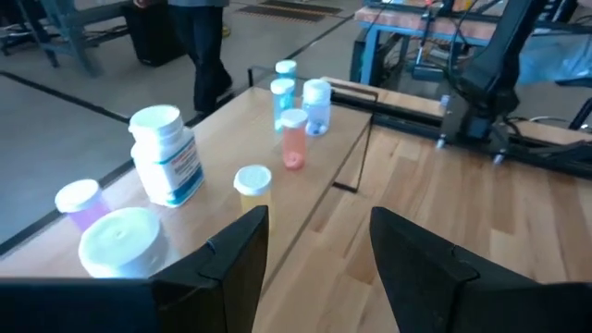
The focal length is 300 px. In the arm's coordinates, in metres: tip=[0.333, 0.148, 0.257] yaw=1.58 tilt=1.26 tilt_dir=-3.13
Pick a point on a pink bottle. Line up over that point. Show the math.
Pink bottle: at (294, 117)
Going straight down, the gripper lands: below the image
Gap right in the image ≈ -0.014 m
Gap up in the image ≈ 0.186 m
Image right, in the arm's axes = (cos(yaw), sin(yaw)) = (cos(1.58), sin(1.58)) = (-0.009, 1.000)
Image up, in the arm's axes = (-sin(yaw), cos(yaw)) = (-1.000, -0.009)
Move = gap right × image right + gap up × image up = -0.014 × (-0.009, 1.000) + 0.186 × (-1.000, -0.009) = (-0.186, -0.016) m
Goal = tip + move = (0.333, 0.148) + (-0.186, -0.016) = (0.147, 0.132) m
Distance to move = √((-0.186)² + (-0.016)²) = 0.187 m
Lined up before the move (within 0.02 m)? 0.187 ≥ 0.02, so no
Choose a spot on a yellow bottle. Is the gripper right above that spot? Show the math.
Yellow bottle: at (253, 175)
Going straight down, the gripper lands: below the image
Gap right in the image ≈ -0.044 m
Gap up in the image ≈ 0.100 m
Image right, in the arm's axes = (cos(yaw), sin(yaw)) = (cos(1.58), sin(1.58)) = (-0.009, 1.000)
Image up, in the arm's axes = (-sin(yaw), cos(yaw)) = (-1.000, -0.009)
Move = gap right × image right + gap up × image up = -0.044 × (-0.009, 1.000) + 0.100 × (-1.000, -0.009) = (-0.100, -0.045) m
Goal = tip + move = (0.333, 0.148) + (-0.100, -0.045) = (0.233, 0.103) m
Distance to move = √((-0.100)² + (-0.045)²) = 0.110 m
Lined up (within 0.02 m)? 0.110 ≥ 0.02, so no
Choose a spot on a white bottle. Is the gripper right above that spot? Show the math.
White bottle: at (165, 156)
Going straight down, the gripper lands: below the image
Gap right in the image ≈ -0.120 m
Gap up in the image ≈ 0.125 m
Image right, in the arm's axes = (cos(yaw), sin(yaw)) = (cos(1.58), sin(1.58)) = (-0.009, 1.000)
Image up, in the arm's axes = (-sin(yaw), cos(yaw)) = (-1.000, -0.009)
Move = gap right × image right + gap up × image up = -0.120 × (-0.009, 1.000) + 0.125 × (-1.000, -0.009) = (-0.124, -0.121) m
Goal = tip + move = (0.333, 0.148) + (-0.124, -0.121) = (0.209, 0.027) m
Distance to move = √((-0.124)² + (-0.121)²) = 0.173 m
Lined up (within 0.02 m)? 0.173 ≥ 0.02, so no
